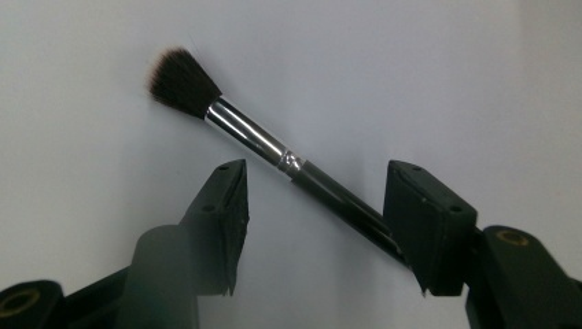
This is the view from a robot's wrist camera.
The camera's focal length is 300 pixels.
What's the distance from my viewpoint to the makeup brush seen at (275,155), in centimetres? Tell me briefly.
The estimated depth of the makeup brush seen at (275,155) from the camera is 12.6 centimetres.
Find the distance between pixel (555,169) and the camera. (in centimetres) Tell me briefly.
The camera sees pixel (555,169) at a depth of 13.1 centimetres.
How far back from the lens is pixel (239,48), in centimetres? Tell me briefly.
The camera sees pixel (239,48) at a depth of 13.7 centimetres.
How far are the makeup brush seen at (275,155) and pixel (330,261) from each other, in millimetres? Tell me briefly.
distance from the makeup brush seen at (275,155) to pixel (330,261) is roughly 54 millimetres
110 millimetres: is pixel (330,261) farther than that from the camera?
yep
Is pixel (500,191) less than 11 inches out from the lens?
yep
